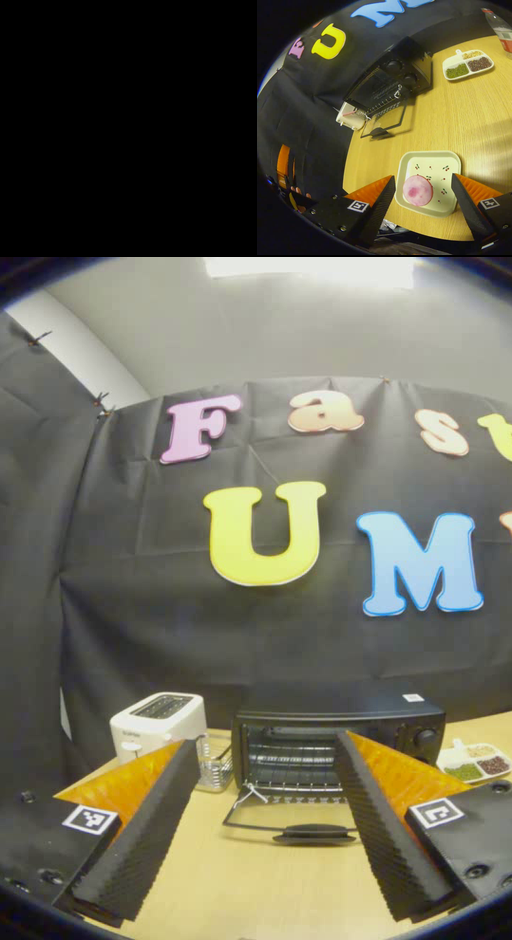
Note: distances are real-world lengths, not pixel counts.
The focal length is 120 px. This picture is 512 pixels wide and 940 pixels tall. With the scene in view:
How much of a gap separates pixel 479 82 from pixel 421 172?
0.910 feet

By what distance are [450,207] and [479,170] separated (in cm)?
9.0

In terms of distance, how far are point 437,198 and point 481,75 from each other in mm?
338

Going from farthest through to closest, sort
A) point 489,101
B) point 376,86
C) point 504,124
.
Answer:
point 376,86 → point 489,101 → point 504,124

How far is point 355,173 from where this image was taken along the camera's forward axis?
53.4cm

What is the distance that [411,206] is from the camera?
0.590 feet

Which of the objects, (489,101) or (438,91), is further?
(438,91)

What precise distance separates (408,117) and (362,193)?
286 millimetres

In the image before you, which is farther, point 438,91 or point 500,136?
point 438,91

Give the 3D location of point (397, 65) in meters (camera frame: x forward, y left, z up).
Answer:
(0.247, -0.020, 0.177)

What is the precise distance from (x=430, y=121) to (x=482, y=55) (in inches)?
11.00

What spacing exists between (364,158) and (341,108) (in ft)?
1.24

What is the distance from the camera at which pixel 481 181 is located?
109mm

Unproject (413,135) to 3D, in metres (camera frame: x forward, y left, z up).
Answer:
(0.295, -0.076, -0.023)

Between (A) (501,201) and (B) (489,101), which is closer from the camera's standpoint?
(A) (501,201)

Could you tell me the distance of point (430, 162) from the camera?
0.21 metres

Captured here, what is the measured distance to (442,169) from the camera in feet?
0.58

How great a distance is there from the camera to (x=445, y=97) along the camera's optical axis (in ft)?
0.83

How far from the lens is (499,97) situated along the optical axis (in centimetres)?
12.8

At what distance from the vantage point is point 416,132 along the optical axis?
289 millimetres

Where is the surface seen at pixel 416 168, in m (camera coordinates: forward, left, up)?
(0.227, -0.066, -0.103)

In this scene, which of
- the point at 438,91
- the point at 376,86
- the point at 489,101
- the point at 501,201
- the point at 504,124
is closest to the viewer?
the point at 501,201

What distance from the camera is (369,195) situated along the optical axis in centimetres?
9.4
